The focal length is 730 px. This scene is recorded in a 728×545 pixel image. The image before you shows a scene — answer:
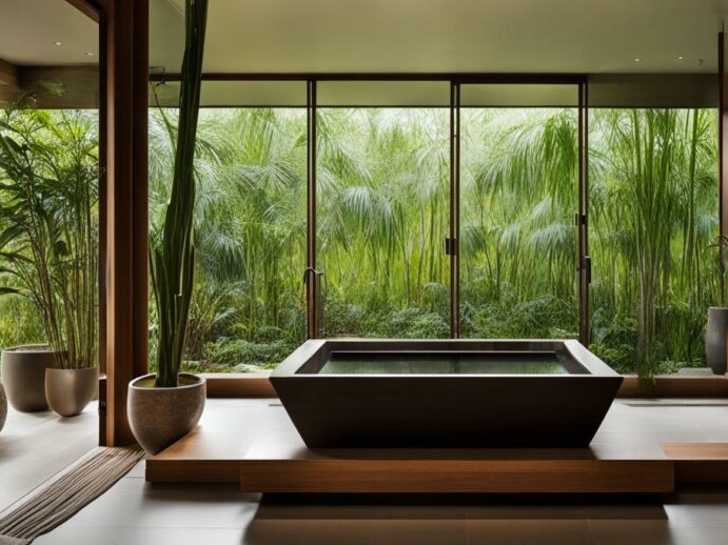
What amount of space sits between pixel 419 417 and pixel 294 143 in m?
3.11

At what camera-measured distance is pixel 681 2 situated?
4.69 m

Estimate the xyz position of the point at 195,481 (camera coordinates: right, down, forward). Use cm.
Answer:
(-83, 104, 371)

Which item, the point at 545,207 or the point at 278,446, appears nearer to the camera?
the point at 278,446

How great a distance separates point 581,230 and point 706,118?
4.05 feet

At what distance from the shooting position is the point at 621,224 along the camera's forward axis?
5.54 metres

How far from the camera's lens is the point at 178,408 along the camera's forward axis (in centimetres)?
396

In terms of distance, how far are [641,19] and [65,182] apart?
3850 millimetres

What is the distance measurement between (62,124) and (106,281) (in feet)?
2.95

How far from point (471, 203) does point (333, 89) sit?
1445 millimetres

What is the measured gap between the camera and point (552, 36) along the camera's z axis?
5.18 meters

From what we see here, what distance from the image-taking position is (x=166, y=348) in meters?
4.03

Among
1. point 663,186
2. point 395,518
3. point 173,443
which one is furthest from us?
point 663,186

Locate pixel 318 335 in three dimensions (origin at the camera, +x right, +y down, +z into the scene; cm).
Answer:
(-36, 50, 586)

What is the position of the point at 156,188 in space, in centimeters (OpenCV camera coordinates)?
(-139, -56, 502)

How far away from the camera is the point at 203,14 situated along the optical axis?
3.96 meters

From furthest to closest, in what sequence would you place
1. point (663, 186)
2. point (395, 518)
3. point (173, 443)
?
point (663, 186) > point (173, 443) > point (395, 518)

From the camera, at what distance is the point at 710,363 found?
500 cm

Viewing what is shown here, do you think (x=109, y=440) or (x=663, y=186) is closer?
(x=109, y=440)

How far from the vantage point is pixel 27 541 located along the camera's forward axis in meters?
2.97

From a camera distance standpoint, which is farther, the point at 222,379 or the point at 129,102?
the point at 222,379

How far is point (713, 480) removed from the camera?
354 centimetres

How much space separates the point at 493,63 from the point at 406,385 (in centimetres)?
329
